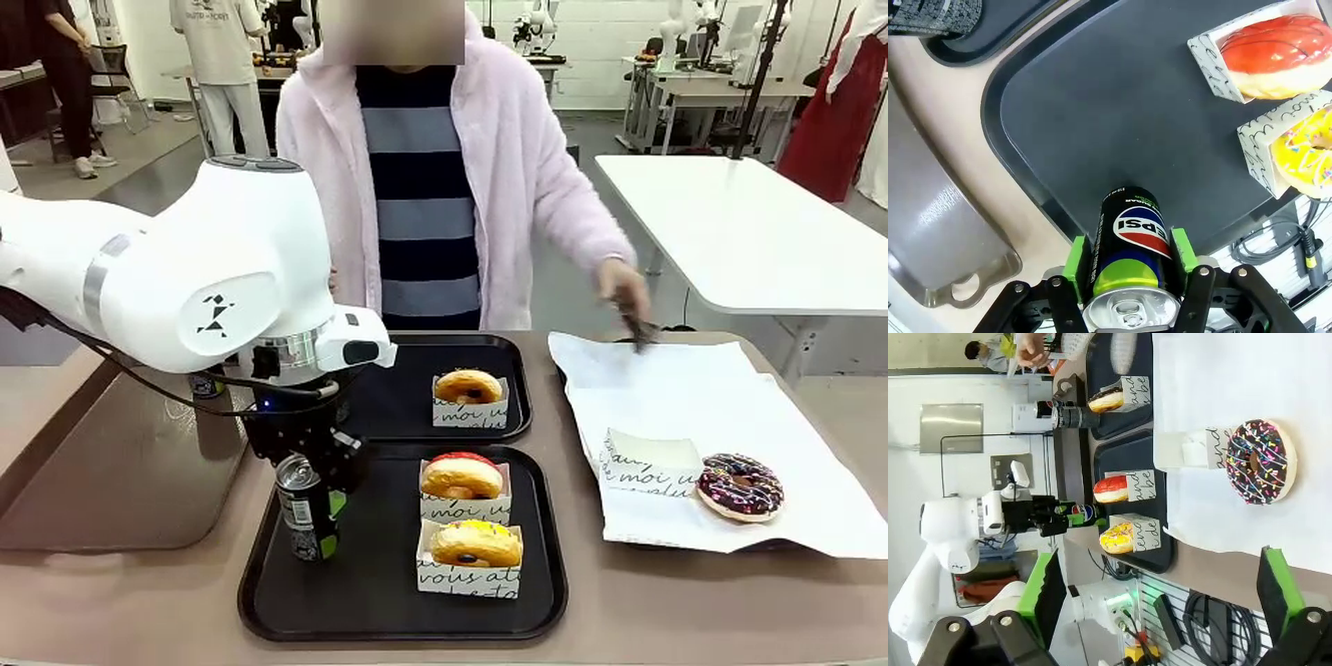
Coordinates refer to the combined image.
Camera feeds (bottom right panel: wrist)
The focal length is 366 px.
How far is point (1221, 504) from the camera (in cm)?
46.6
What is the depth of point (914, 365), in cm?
331.3
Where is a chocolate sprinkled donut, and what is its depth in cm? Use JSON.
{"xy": [1260, 460], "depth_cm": 37.8}
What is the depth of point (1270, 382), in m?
0.39
